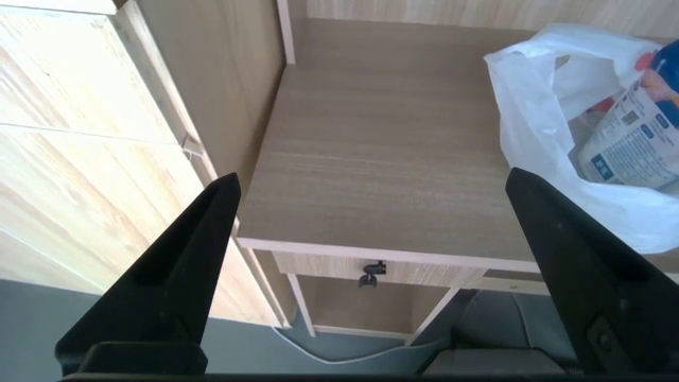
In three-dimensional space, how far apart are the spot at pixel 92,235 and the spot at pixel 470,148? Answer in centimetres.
61.6 centimetres
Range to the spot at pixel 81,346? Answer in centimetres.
6.6 centimetres
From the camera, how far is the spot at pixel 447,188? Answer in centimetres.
44.9 centimetres
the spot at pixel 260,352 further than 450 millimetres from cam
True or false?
true
